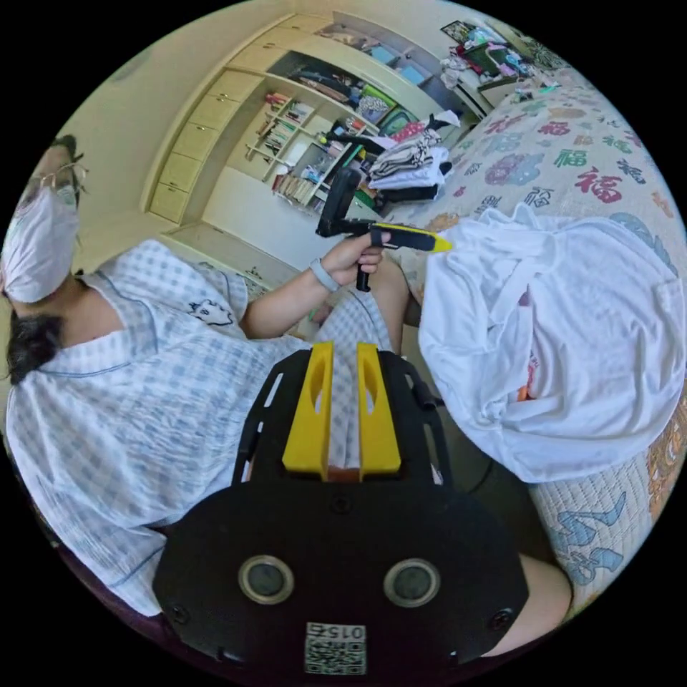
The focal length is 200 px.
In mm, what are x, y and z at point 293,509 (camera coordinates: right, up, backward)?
(-13, -42, -42)

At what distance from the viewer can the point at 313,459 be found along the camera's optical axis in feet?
0.198

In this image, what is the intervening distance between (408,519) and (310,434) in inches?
1.67

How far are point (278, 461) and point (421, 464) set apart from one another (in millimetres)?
48

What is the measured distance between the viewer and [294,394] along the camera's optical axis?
0.271ft

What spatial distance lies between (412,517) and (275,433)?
53mm

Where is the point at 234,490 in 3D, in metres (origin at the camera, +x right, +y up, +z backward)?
(-0.032, -0.041, -0.045)

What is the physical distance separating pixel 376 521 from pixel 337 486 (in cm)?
1.4

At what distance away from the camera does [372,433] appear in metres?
0.068

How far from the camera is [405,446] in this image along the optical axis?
0.064 meters

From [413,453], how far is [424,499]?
1.9 cm

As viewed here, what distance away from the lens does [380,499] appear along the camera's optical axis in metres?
0.045

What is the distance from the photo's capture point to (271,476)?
5.4 centimetres

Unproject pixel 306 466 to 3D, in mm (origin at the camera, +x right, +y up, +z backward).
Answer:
(-12, -38, -58)

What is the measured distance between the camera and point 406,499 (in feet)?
0.145

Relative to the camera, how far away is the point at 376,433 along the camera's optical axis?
0.224 ft

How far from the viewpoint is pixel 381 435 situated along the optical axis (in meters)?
0.067
